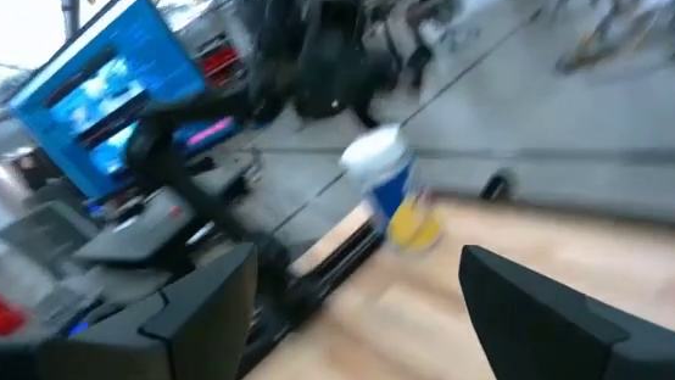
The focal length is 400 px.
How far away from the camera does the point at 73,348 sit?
0.129 ft

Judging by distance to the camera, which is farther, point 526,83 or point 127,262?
point 526,83

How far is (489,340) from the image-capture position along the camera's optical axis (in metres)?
0.092

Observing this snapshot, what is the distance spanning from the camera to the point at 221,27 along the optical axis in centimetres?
509.4

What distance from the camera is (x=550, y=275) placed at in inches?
21.75

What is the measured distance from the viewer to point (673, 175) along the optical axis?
181.0 cm

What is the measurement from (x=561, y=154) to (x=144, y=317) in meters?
2.647

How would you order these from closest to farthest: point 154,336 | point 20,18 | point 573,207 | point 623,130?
point 154,336, point 573,207, point 623,130, point 20,18

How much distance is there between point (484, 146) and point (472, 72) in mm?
1772

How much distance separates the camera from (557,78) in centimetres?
320.5

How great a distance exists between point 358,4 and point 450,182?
2379 mm

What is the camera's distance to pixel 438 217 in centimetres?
73.6

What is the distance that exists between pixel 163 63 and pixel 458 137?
101.60 inches

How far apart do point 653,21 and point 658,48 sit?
53.2 cm

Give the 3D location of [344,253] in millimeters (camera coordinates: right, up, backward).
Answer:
(13, -131, -812)

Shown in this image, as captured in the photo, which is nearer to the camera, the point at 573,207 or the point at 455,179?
the point at 573,207

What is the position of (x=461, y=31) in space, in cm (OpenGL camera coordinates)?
(173.4, 224.0, -562.1)

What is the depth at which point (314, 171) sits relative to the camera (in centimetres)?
406.3

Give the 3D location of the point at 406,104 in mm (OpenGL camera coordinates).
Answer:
(765, 963, -4463)

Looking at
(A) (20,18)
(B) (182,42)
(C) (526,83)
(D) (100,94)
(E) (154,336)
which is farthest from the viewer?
(A) (20,18)

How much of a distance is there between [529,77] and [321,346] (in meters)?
3.526

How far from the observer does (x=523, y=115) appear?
2966 millimetres

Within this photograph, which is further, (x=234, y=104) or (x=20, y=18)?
(x=20, y=18)
